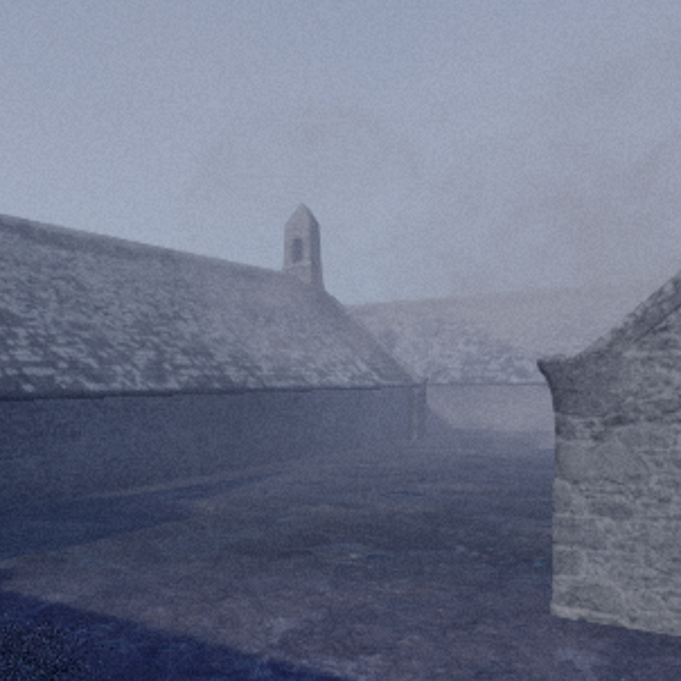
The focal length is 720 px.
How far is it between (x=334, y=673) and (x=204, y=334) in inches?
811

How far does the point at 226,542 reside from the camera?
13.4 m

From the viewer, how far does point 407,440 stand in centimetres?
3815

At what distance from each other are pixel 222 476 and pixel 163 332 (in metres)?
5.64

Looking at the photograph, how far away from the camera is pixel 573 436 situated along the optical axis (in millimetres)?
9691

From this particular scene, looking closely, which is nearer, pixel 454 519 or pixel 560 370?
pixel 560 370

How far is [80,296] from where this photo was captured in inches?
918

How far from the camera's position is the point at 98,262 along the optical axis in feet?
87.3

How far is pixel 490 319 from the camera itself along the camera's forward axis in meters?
52.3

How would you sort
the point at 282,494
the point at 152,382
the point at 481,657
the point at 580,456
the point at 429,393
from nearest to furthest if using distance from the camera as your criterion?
the point at 481,657, the point at 580,456, the point at 282,494, the point at 152,382, the point at 429,393

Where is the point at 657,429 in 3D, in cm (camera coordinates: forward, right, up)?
(934, 361, -112)

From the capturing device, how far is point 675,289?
942 centimetres

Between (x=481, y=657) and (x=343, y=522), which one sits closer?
(x=481, y=657)

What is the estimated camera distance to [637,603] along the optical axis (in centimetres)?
930

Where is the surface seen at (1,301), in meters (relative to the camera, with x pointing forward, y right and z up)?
(19.76, -9.86, 1.17)

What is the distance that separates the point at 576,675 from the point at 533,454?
24192 mm

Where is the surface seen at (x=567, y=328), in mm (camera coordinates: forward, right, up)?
(49122, 13510, 392)

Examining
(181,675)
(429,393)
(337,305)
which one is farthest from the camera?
(429,393)

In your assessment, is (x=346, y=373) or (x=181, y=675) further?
(x=346, y=373)

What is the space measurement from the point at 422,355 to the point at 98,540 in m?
39.4

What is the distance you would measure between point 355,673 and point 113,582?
15.2 ft

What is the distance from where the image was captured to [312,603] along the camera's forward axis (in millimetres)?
9729

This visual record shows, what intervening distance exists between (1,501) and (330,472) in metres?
11.5
